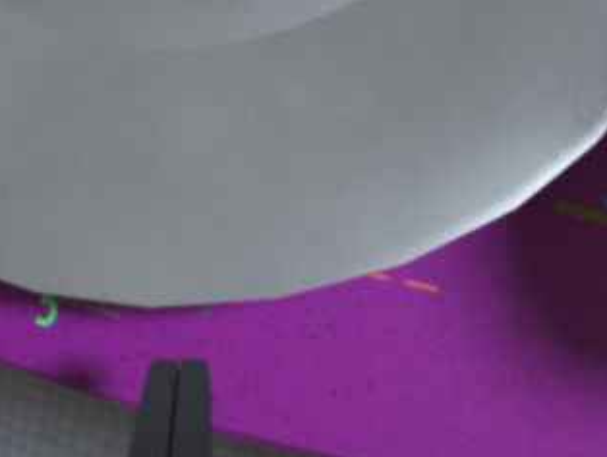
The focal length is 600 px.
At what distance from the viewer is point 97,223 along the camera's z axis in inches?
4.06

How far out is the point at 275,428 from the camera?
116 millimetres

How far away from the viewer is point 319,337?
0.388ft

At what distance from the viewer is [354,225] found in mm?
101

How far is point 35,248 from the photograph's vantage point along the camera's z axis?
10.1 centimetres

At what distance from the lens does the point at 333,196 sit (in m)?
0.104

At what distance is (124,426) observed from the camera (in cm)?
94.0

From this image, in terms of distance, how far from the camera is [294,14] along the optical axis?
120mm
